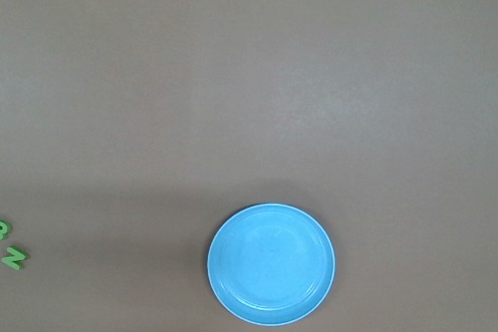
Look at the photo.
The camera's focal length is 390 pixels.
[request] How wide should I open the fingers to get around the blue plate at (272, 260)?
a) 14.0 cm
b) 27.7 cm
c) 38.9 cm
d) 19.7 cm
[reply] d) 19.7 cm
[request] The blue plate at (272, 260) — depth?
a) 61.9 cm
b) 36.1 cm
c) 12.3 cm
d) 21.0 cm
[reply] a) 61.9 cm
